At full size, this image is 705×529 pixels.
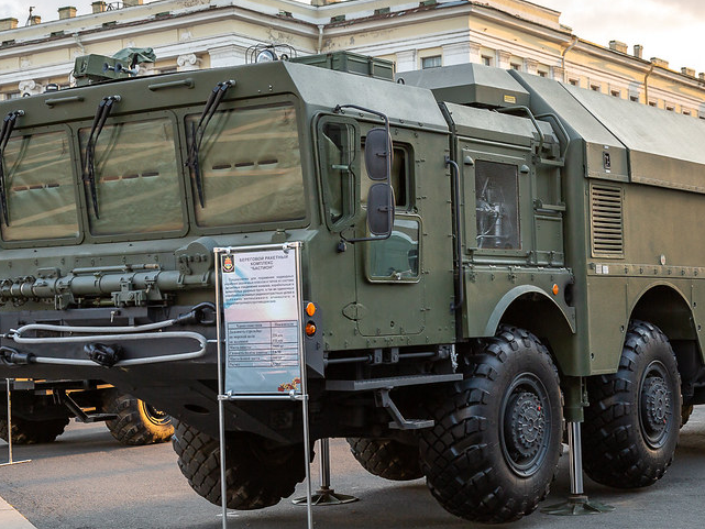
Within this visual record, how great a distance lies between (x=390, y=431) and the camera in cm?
895

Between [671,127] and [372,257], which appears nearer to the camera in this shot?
[372,257]

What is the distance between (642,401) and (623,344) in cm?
58

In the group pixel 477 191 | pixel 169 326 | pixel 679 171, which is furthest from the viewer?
pixel 679 171

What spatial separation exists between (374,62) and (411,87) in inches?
21.3

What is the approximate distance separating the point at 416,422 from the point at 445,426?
1.27ft

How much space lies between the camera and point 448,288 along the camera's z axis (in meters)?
8.90

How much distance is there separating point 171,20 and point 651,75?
28916mm

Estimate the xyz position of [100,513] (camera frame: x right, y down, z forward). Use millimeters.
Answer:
(-2202, 2175, 11290)

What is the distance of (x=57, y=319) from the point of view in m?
8.41

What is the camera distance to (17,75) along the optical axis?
70539mm

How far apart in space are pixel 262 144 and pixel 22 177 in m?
2.09

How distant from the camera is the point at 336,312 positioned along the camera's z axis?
26.0 feet

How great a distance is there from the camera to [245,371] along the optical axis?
7.67 metres

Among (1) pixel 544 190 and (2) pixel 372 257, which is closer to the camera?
(2) pixel 372 257

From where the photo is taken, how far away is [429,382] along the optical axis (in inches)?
339

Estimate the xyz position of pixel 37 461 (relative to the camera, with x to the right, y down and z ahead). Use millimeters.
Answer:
(-3905, 2445, 16047)

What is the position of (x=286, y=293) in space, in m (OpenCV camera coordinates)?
(-0.39, 0.17, 7.49)

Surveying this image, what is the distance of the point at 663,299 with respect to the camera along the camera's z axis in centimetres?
1157

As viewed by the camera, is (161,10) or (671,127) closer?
(671,127)

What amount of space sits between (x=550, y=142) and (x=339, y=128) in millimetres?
2786

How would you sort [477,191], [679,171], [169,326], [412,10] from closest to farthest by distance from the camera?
[169,326], [477,191], [679,171], [412,10]

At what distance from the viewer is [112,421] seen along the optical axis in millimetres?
17016
